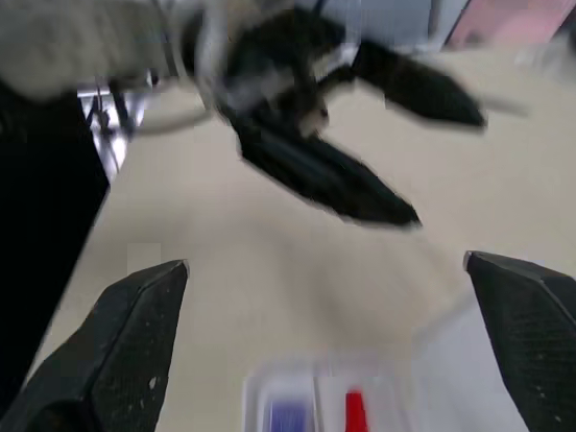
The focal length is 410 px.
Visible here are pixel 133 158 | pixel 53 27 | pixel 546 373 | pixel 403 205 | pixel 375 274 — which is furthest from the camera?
pixel 133 158

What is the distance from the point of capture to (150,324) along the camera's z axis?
7.6 centimetres

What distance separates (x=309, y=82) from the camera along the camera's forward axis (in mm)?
181

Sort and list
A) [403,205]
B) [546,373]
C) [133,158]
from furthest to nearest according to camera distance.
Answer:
[133,158] > [403,205] > [546,373]

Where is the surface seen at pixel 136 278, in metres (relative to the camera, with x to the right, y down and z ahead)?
(-0.031, 0.013, 0.083)

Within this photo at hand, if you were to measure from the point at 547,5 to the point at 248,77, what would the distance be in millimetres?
929

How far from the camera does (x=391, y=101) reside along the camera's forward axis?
20.2cm

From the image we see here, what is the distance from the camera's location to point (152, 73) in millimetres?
219

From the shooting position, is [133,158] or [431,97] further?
[133,158]

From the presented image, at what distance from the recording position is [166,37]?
206mm

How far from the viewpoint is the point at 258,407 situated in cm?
22.7

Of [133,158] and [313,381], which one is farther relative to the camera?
[133,158]

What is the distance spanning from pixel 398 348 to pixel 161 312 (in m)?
0.203

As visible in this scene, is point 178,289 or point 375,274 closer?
point 178,289

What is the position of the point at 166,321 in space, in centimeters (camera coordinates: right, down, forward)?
(-2.5, 2.2, 8.5)

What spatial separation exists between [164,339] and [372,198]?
91 mm

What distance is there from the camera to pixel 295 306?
0.918 feet

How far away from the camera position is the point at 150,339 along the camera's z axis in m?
0.076

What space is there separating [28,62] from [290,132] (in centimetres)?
15.3

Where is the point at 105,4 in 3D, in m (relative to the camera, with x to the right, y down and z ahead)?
(-0.089, -0.103, 0.201)

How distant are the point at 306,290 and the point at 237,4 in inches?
7.37

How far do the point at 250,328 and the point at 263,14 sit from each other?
0.184m

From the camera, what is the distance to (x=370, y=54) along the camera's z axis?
198mm
